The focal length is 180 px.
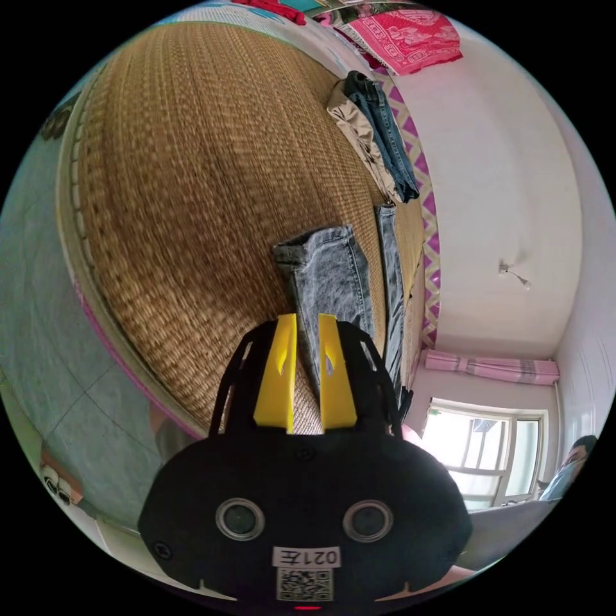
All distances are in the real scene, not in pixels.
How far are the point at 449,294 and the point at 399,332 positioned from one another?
6.825ft

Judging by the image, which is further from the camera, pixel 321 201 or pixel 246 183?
pixel 321 201

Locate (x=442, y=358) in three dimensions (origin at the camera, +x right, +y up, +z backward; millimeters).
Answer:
(2051, -721, -2364)

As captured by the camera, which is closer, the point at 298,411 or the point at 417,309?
the point at 298,411

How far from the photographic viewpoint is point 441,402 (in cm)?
203.6

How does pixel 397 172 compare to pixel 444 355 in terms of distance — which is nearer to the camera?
pixel 397 172

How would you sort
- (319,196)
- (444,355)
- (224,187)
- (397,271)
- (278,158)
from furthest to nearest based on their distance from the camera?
(444,355), (397,271), (319,196), (278,158), (224,187)

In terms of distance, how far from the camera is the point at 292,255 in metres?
0.19

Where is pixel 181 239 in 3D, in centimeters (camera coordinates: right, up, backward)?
(-11.0, 6.1, -12.2)

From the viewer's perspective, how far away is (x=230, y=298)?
166mm

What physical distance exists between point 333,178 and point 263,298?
281mm

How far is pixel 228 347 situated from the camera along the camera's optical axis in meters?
0.17

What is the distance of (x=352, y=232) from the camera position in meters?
0.28

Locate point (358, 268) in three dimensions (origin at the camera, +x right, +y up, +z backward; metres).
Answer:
(0.085, 0.080, -0.320)

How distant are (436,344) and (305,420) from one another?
3.26 metres

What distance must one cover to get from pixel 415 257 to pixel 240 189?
1.43 meters

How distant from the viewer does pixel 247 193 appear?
0.17 metres

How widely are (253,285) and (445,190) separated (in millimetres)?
2475

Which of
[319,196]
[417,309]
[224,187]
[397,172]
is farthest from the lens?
[417,309]

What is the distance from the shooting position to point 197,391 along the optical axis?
137mm

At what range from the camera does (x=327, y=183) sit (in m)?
0.28

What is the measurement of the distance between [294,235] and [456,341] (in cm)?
333.9

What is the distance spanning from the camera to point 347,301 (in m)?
0.33
